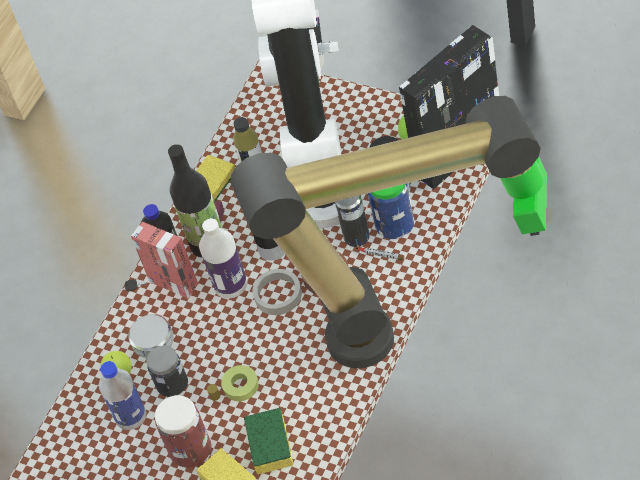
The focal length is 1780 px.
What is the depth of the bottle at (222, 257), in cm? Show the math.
Actual size ≈ 6.6 cm
Edges: (205, 263), (237, 252)
Size in the image = √((237 - 205)² + (263 - 252)²) = 34 px
Depth = focal length × actual size / size in the image = 1780 × 6.6 / 34 = 345.5 cm
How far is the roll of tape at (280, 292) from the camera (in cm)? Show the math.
Actual size ≈ 9.6 cm
Edges: (253, 292), (301, 292)
Size in the image = 301 - 253 = 48 px
Depth = focal length × actual size / size in the image = 1780 × 9.6 / 48 = 356.0 cm
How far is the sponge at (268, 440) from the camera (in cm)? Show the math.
Actual size ≈ 11.3 cm
Edges: (262, 412), (274, 469)
Size in the image = √((274 - 262)² + (469 - 412)²) = 58 px
Depth = focal length × actual size / size in the image = 1780 × 11.3 / 58 = 346.8 cm
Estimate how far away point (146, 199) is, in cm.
467.4
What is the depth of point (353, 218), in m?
3.486
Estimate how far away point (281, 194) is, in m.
2.954
